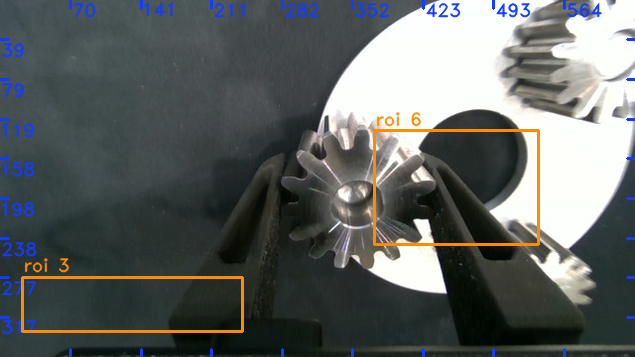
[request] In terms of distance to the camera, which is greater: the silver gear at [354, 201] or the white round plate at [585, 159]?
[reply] The white round plate.
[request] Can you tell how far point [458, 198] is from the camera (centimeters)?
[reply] 10 centimetres.
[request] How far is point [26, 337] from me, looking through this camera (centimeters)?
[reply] 19 centimetres.
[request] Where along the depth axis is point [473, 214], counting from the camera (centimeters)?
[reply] 9 centimetres.
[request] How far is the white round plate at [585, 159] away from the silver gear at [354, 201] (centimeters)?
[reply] 11 centimetres.
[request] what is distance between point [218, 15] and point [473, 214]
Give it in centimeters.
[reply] 12 centimetres.
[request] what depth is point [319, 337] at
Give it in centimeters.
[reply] 6 centimetres.
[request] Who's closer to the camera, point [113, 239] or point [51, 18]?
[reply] Point [51, 18].
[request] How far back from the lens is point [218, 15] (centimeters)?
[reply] 13 centimetres.
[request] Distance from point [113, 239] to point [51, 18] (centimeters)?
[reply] 10 centimetres.
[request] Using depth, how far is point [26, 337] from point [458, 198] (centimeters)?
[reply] 25 centimetres.
